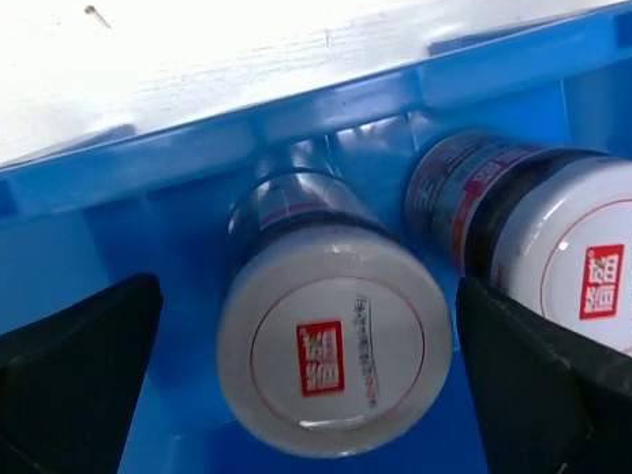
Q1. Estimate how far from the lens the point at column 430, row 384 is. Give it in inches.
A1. 5.2 in.

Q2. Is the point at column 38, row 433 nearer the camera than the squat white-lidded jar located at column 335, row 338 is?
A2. Yes.

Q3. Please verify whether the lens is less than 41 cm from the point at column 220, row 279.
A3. Yes.

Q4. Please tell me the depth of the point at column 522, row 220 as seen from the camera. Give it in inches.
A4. 5.6 in.

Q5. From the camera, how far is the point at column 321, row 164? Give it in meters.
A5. 0.218 m.

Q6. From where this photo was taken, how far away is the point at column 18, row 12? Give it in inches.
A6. 7.5 in.

